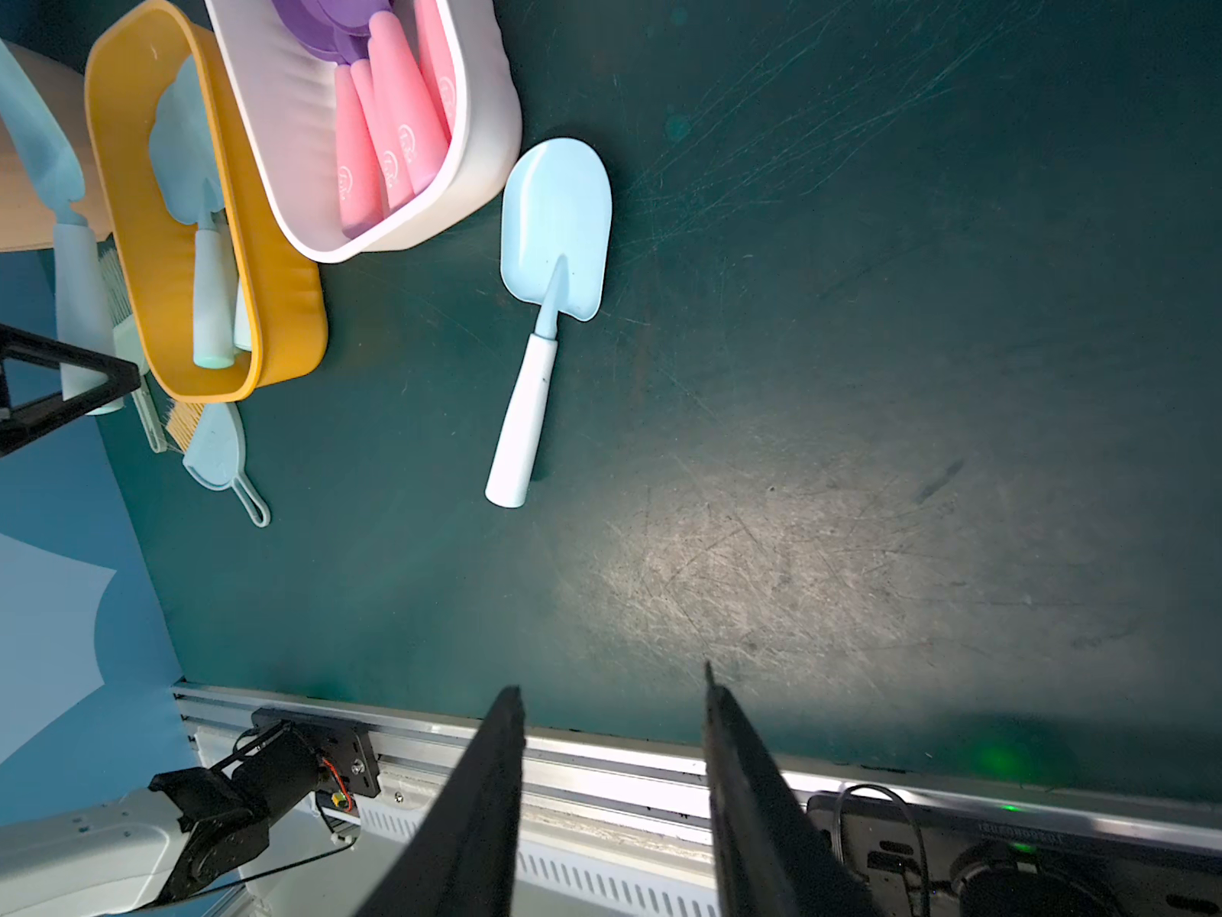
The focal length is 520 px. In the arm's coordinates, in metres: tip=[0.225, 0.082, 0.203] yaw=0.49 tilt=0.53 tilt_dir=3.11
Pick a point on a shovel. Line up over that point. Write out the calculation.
Shovel: at (559, 192)
Where the gripper would land: (779, 468)
Offset right in the image ≈ -0.123 m
Offset up in the image ≈ 0.133 m
Image right, in the arm's axes = (cos(yaw), sin(yaw)) = (cos(0.49), sin(0.49)) = (0.882, 0.471)
Image up, in the arm's axes = (-sin(yaw), cos(yaw)) = (-0.471, 0.882)
Move = offset right × image right + offset up × image up = -0.123 × (0.882, 0.471) + 0.133 × (-0.471, 0.882) = (-0.171, 0.059) m
Goal = tip + move = (0.225, 0.082) + (-0.171, 0.059) = (0.054, 0.141) m
Distance to move = √((-0.171)² + 0.059²) = 0.181 m
Lined up before moving (within 0.02 m)? 0.181 ≥ 0.02, so no
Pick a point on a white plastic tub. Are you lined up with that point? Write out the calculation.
White plastic tub: at (279, 78)
Where the gripper would land: (779, 468)
Offset right in the image ≈ -0.317 m
Offset up in the image ≈ 0.209 m
Image right, in the arm's axes = (cos(yaw), sin(yaw)) = (cos(0.49), sin(0.49)) = (0.882, 0.471)
Image up, in the arm's axes = (-sin(yaw), cos(yaw)) = (-0.471, 0.882)
Move = offset right × image right + offset up × image up = -0.317 × (0.882, 0.471) + 0.209 × (-0.471, 0.882) = (-0.378, 0.035) m
Goal = tip + move = (0.225, 0.082) + (-0.378, 0.035) = (-0.153, 0.117) m
Distance to move = √((-0.378)² + 0.035²) = 0.380 m
Lined up (within 0.02 m)? 0.380 ≥ 0.02, so no
